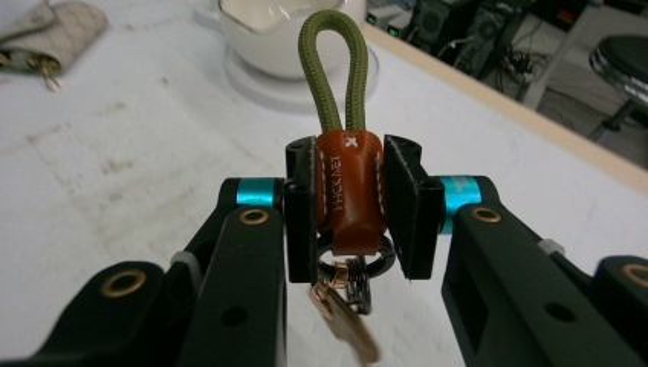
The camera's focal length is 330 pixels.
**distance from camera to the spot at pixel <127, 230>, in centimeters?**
21.7cm.

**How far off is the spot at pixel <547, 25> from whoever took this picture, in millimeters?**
2291mm.

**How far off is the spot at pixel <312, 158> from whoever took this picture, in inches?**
3.9in.

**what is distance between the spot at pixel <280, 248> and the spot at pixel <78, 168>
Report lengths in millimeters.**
252mm.

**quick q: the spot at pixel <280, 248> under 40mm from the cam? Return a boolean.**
False

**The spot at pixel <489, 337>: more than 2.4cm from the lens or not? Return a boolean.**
True

